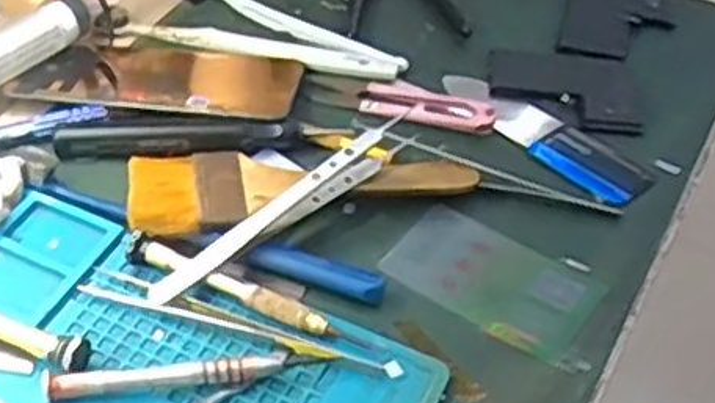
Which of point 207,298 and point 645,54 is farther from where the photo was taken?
point 645,54

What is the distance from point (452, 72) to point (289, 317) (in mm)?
203

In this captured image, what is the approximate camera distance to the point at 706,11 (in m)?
0.590

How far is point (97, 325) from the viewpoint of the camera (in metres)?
0.381

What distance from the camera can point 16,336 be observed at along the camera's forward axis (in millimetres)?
359

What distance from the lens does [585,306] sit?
413mm

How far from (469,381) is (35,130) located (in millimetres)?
245

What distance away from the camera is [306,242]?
42.8 centimetres

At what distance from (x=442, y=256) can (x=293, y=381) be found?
3.97 inches

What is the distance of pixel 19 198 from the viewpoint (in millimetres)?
421

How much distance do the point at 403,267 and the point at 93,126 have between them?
17.1 centimetres

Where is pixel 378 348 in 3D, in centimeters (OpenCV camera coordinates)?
(0.8, 6.0, 38.4)

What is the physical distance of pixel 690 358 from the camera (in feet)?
5.065

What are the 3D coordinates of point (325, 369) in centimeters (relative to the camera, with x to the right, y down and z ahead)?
(-1.3, 6.8, 37.4)

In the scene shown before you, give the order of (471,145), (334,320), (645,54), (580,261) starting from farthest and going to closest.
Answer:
(645,54), (471,145), (580,261), (334,320)

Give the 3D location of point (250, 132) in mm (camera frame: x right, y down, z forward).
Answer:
(-54, -34, 464)

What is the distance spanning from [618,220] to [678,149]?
0.065 meters

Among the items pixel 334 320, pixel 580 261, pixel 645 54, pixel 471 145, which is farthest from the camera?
pixel 645 54

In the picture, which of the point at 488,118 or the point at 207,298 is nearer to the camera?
the point at 207,298

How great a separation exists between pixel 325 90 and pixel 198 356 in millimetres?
191

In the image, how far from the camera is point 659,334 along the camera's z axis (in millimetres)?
1571

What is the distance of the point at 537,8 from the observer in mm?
575

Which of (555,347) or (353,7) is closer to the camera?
(555,347)
